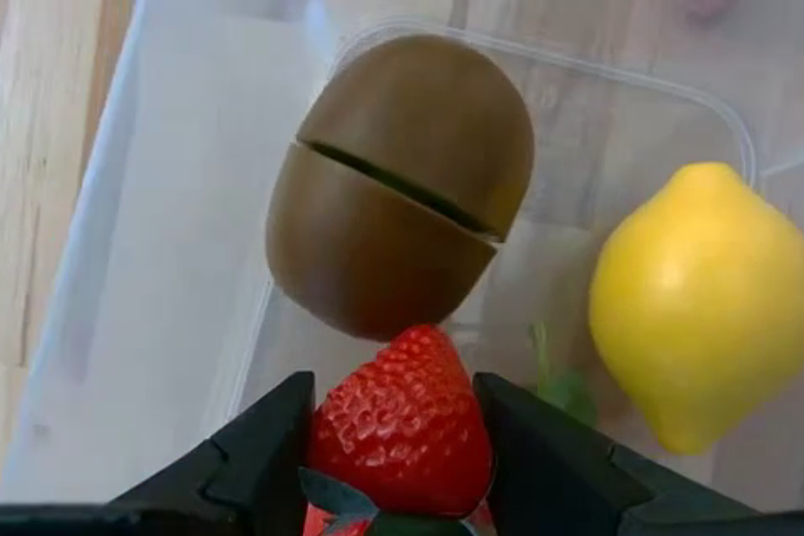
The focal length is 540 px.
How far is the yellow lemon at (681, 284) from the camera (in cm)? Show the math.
Actual size ≈ 4.6 cm
Opposite edges: (622, 221), (780, 390)
Apparent size = √((780 - 622)² + (390 - 221)²) = 231 px
Distance = focal length × actual size / apparent size = 540 × 4.6 / 231 = 10.8 cm
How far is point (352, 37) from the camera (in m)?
0.154
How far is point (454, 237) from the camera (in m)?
0.105
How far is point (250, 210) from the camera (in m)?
0.155
